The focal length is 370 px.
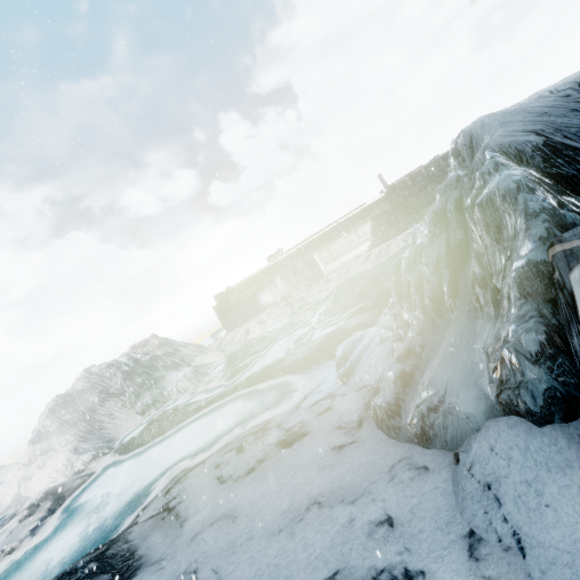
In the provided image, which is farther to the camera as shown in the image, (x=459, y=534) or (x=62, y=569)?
(x=62, y=569)

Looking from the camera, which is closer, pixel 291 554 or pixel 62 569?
pixel 291 554

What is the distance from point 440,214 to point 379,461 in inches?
228

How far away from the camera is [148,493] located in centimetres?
1414

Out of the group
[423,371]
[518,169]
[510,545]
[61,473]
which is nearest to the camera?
[510,545]

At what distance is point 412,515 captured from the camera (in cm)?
617

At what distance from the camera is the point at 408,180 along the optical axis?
4044 centimetres

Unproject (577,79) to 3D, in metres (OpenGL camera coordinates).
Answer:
(7.15, 5.28, -9.46)

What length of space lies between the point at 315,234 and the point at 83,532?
36.5 metres

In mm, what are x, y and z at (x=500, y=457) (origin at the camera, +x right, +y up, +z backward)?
(3114, -2487, -5756)

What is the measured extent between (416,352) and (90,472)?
22.3 metres

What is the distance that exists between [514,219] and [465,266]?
2.16 m

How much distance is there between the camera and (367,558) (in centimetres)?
578

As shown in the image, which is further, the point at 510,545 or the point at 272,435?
the point at 272,435

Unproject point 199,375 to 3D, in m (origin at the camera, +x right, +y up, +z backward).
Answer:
(-7.72, -7.13, -30.51)

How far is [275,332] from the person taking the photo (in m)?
31.0

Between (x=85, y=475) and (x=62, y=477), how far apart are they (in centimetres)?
377

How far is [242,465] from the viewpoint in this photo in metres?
11.0

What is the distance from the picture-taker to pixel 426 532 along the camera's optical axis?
5.72 meters

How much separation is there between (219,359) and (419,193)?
2641cm

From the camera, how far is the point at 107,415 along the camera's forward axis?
29436 mm

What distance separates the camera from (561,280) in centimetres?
467

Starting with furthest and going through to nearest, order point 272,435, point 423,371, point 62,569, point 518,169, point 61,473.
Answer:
point 61,473, point 62,569, point 272,435, point 423,371, point 518,169
